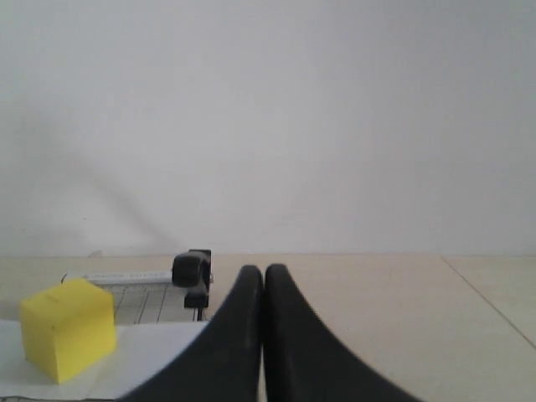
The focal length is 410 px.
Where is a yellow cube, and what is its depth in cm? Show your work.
Position in the image: (68, 330)
Opposite edges: (52, 287), (86, 367)
Apparent span = sqrt((86 - 52)^2 + (367 - 287)^2) = 87 px
True span ≈ 8.6 cm
Distance = focal length * true span / apparent span = 410 * 8.6 / 87 = 40.5 cm
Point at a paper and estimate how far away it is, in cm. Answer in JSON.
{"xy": [147, 347], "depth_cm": 43.3}
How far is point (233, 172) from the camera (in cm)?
66.4
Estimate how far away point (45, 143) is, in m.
0.64
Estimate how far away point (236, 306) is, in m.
0.09
